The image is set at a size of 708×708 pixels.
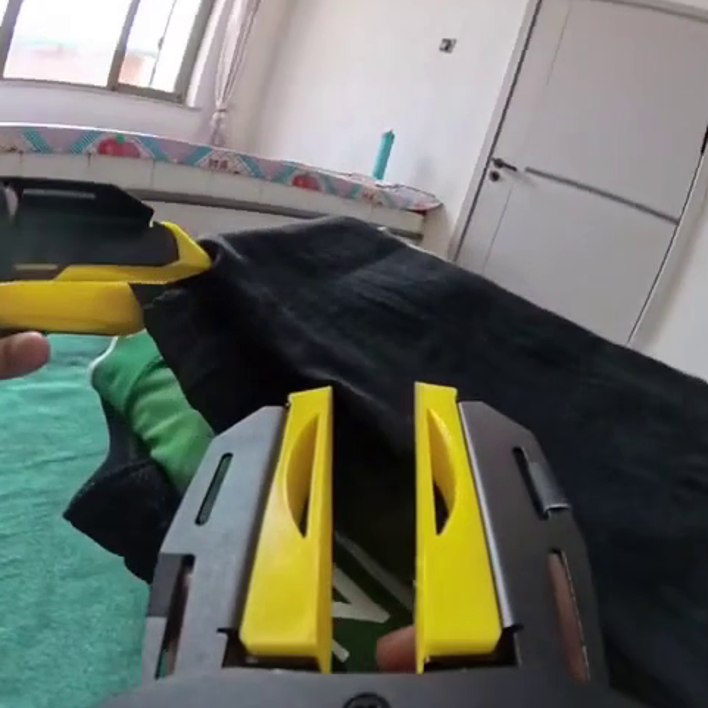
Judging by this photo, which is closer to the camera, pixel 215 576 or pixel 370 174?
pixel 215 576

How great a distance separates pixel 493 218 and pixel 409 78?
1435 mm

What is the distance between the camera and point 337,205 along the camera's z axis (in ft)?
8.359

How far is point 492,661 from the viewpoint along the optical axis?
0.175ft

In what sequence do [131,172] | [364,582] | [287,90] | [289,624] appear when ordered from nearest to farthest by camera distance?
[289,624], [364,582], [131,172], [287,90]

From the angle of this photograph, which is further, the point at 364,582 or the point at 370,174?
the point at 370,174

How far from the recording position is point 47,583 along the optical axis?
0.330m

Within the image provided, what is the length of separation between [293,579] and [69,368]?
32.46 inches

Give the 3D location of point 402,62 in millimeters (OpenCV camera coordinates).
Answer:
(370, -2472, 3046)

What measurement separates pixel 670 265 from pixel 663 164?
635 mm

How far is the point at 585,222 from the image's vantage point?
236.5 cm

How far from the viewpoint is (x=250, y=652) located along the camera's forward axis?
2.19 inches

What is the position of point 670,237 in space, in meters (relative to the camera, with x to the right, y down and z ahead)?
(1.860, -0.752, 1.991)

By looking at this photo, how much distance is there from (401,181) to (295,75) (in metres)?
1.858

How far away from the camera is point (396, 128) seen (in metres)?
3.198

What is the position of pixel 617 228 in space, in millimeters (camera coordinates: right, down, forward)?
(1621, -825, 2222)

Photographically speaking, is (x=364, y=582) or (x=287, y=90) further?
(x=287, y=90)

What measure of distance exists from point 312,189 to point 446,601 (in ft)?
8.348

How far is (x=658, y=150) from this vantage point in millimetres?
1946

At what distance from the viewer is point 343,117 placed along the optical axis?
3.489 meters

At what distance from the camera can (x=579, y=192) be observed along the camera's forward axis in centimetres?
236.0

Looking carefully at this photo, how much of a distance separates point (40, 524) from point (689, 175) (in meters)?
3.031

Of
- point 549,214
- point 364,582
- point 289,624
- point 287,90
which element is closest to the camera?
point 289,624
